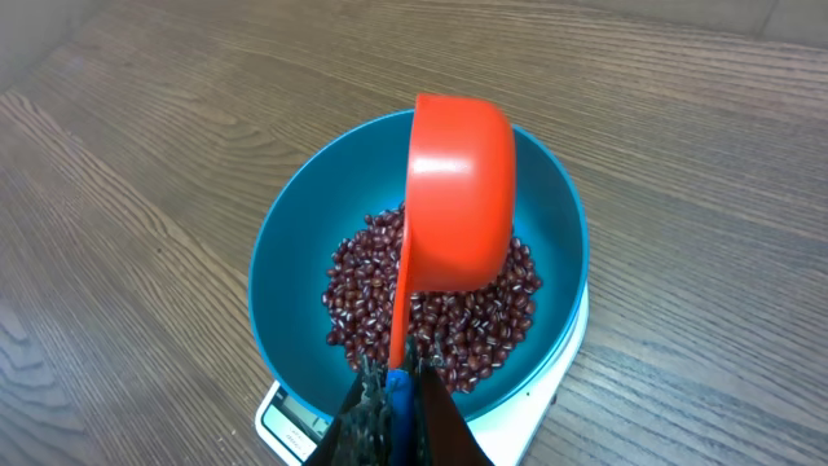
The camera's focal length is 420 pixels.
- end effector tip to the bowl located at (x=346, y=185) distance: 18.5 centimeters.
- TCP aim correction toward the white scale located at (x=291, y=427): Left 7.5 centimeters, down 15.0 centimeters.
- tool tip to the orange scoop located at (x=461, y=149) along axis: 3.8 centimeters.
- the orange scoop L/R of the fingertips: Right.
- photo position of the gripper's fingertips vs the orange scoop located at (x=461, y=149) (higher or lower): Lower.
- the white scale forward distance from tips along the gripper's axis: 11.5 centimeters.
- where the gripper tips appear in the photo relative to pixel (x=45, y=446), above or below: Above.
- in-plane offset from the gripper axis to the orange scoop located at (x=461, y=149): Right 1.3 centimeters, up 4.5 centimeters.
